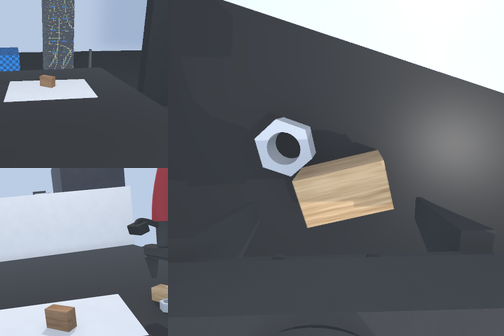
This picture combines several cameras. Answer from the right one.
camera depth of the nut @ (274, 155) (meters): 0.179
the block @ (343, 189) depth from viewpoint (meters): 0.159
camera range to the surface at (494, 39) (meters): 0.154
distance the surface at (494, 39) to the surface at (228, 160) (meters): 0.231
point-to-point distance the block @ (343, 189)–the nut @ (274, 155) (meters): 0.062
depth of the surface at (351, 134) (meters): 0.183
